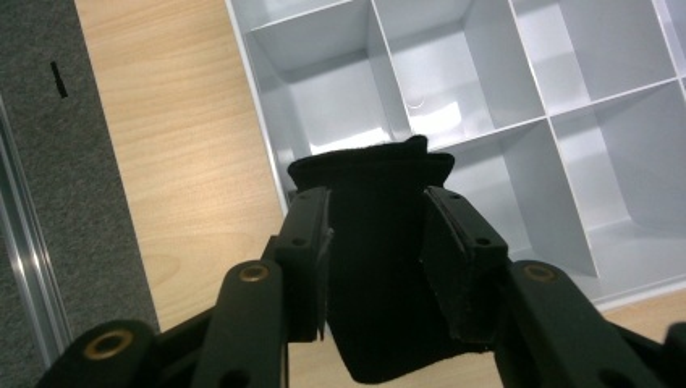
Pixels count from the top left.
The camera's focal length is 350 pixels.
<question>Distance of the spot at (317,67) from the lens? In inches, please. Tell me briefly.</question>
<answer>Somewhere near 8.6 inches.</answer>
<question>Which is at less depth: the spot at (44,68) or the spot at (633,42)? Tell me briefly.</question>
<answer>The spot at (633,42) is closer.</answer>
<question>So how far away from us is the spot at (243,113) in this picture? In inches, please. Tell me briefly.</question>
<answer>8.6 inches, roughly.</answer>
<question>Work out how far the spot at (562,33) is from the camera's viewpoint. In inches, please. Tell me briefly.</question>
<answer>Looks like 8.5 inches.</answer>
